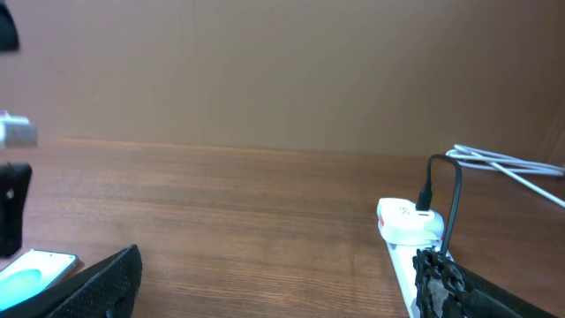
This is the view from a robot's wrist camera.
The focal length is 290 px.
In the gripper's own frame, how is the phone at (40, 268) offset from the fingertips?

0.267 m left, 0.171 m down and 0.162 m forward

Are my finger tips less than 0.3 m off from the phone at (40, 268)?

Nope

